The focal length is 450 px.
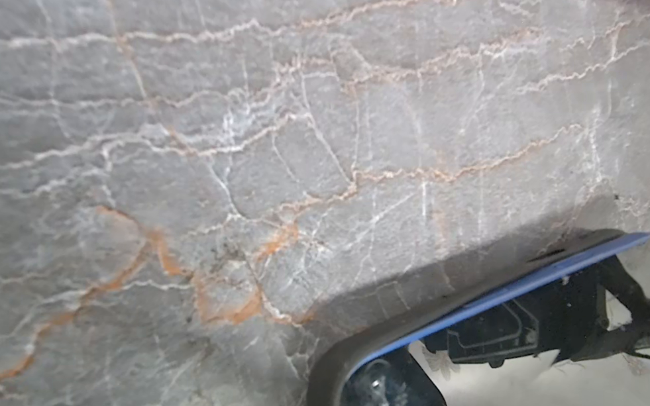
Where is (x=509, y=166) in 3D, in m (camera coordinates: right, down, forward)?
(0.059, -0.010, 0.154)

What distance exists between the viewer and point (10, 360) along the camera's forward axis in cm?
7.2

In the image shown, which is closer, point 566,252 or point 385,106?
point 385,106

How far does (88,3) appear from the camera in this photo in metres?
0.08

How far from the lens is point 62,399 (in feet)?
0.25

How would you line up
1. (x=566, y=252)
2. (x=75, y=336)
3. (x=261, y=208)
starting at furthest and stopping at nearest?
(x=566, y=252), (x=261, y=208), (x=75, y=336)

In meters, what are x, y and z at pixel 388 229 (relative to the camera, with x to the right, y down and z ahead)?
(0.017, 0.007, 0.124)

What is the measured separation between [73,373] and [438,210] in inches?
4.05

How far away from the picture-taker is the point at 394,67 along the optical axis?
0.13 meters

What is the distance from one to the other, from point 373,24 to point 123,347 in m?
0.10

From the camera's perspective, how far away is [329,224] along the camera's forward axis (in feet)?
0.37

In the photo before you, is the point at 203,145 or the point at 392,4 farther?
the point at 392,4

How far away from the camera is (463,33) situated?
0.463 ft

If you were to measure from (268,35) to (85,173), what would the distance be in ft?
0.16

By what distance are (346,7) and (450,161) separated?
51 millimetres

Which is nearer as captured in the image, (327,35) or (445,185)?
(327,35)

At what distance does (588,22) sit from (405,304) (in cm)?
12.4

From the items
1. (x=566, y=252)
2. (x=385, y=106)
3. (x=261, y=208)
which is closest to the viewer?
(x=261, y=208)

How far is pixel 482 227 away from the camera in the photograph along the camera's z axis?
0.15m

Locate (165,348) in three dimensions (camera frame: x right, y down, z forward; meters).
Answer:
(-0.034, 0.029, 0.088)

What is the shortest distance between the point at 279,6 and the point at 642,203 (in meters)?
0.18

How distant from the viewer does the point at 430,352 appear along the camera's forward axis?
0.11 metres

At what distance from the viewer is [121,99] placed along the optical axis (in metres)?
0.09
